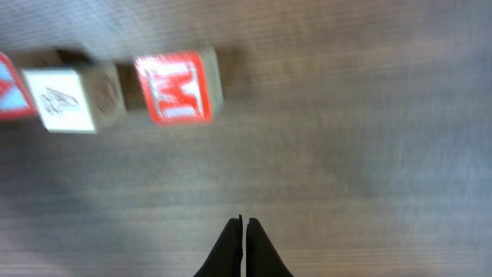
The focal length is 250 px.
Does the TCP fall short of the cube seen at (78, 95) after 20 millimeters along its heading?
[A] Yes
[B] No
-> [A]
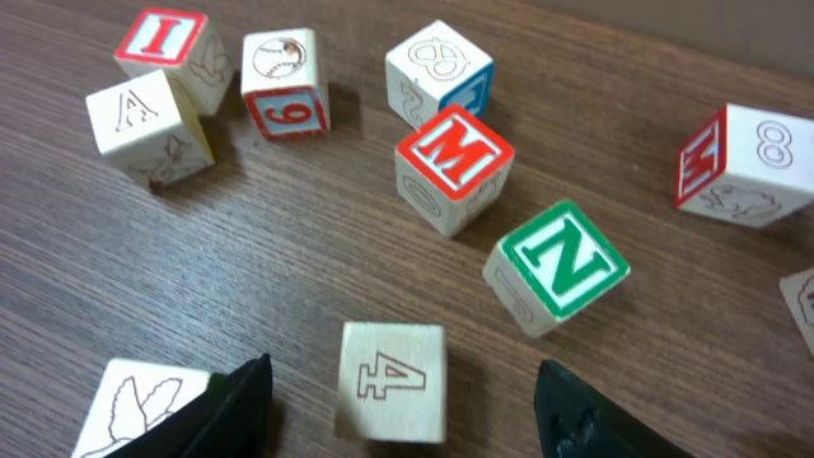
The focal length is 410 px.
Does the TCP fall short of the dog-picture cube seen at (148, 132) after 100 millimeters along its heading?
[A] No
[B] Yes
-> [A]
